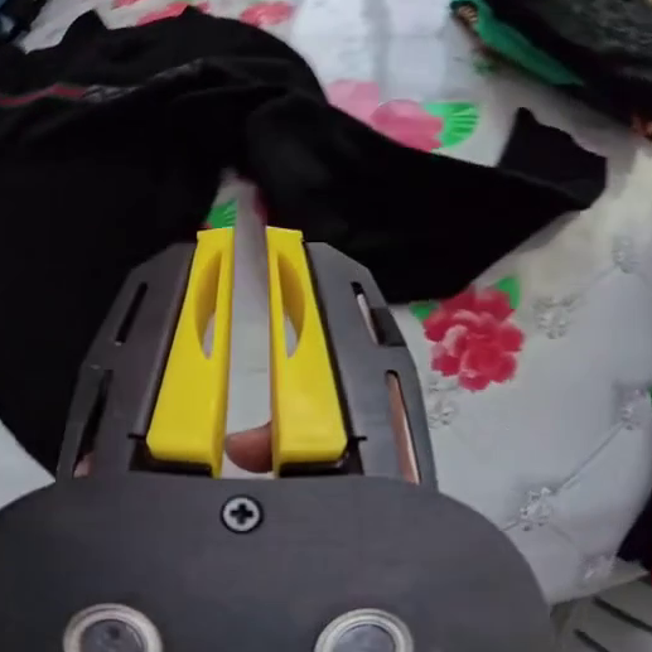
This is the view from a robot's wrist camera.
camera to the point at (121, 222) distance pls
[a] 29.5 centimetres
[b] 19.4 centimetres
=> a
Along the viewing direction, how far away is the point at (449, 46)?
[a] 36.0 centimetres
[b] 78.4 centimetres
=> a
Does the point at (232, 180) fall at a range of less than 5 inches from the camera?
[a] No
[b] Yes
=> a
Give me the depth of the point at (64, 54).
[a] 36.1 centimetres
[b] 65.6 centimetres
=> a
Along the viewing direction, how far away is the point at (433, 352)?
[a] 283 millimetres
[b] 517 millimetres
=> a
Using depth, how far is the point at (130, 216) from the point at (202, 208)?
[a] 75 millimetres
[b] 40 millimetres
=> a
